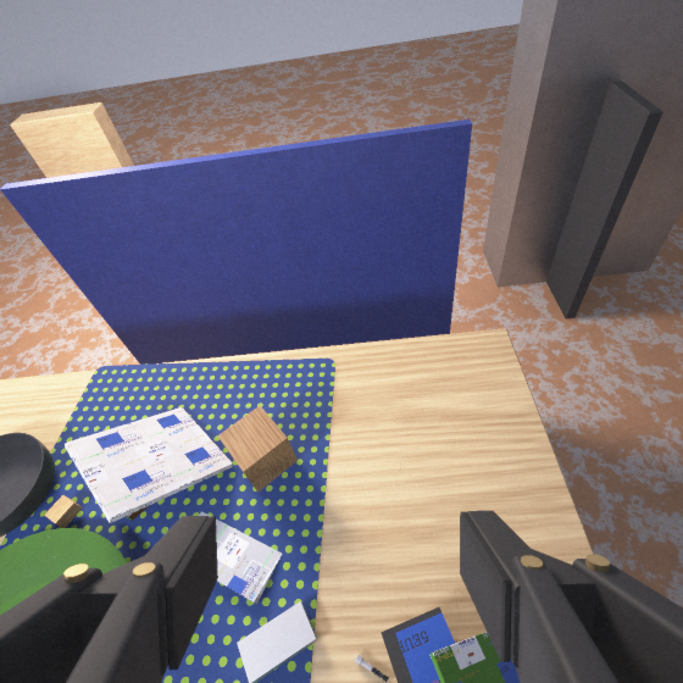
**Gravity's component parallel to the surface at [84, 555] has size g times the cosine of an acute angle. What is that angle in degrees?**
74°

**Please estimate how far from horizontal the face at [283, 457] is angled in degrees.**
90°

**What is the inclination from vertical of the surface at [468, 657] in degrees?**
50°

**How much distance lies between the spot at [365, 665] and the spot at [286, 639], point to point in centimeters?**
7.5 centimeters

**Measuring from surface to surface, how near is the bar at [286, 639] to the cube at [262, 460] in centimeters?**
12.8 centimeters

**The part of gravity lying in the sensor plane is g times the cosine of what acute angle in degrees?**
49°

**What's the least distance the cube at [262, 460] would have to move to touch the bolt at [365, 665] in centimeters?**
19.2 centimeters

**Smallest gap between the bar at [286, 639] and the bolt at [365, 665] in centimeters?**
3.8 centimeters

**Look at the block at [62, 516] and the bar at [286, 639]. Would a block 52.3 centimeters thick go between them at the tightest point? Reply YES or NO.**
NO

